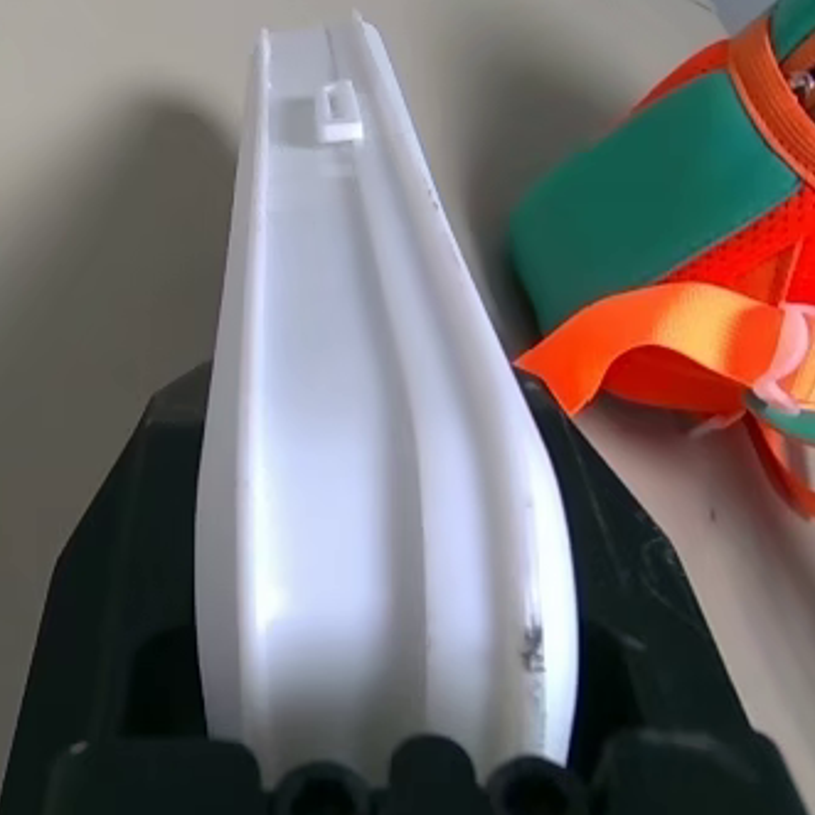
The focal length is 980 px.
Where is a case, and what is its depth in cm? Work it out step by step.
Location: (360, 422)
Edges: (209, 404), (519, 390)
Span in the image = √((519 - 209)² + (404 - 390)²) = 310 px
Real span ≈ 2.7 cm
Depth = focal length × real span / span in the image = 980 × 2.7 / 310 = 8.5 cm
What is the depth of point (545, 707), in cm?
7.1
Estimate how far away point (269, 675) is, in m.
0.074
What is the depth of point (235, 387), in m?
0.088
